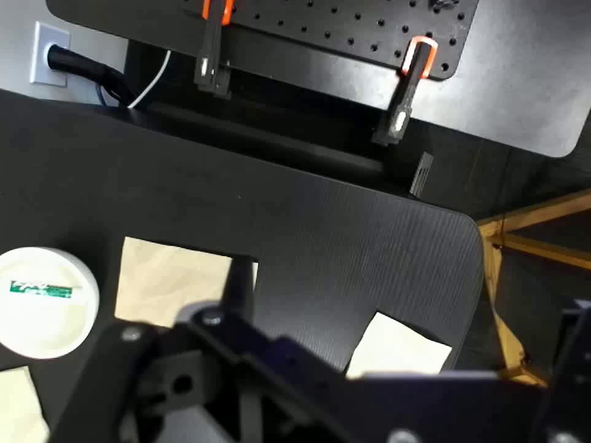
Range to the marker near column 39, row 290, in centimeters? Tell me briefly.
Maybe 53.2cm.
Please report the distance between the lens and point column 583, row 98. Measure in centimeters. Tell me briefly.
The depth is 50.2cm.
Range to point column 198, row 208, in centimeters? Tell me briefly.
Roughly 53.7cm.
